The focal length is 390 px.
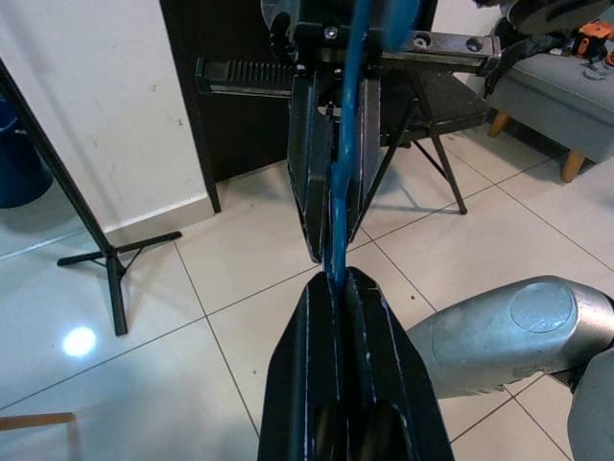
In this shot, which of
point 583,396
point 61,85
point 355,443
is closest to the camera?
point 355,443

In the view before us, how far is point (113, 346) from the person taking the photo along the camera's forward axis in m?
1.016

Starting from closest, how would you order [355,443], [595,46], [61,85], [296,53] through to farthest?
[355,443] → [296,53] → [61,85] → [595,46]

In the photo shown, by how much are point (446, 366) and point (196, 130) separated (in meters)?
0.901

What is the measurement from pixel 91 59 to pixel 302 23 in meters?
0.904

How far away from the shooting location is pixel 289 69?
0.163 meters

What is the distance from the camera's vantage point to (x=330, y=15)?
0.443 ft

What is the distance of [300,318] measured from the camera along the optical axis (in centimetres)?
8.2

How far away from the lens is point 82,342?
1.030 m

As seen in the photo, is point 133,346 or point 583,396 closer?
point 583,396

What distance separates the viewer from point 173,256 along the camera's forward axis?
1.232 m

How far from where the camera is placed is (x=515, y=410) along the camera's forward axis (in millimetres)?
877

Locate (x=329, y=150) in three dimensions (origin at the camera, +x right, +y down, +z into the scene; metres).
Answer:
(0.006, -0.024, 0.125)

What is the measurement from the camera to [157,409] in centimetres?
89.6

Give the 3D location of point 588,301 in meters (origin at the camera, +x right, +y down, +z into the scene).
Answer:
(0.214, 0.057, 0.303)

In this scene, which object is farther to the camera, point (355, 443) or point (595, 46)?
point (595, 46)

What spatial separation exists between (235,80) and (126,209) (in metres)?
1.018

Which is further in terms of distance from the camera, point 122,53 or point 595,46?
point 595,46

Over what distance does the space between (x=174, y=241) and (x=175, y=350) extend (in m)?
0.366

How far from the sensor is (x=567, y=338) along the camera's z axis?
292mm

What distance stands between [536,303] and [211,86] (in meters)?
0.291

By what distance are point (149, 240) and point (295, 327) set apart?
46.46 inches

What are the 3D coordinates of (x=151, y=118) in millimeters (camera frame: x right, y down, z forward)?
(-395, -270, 977)
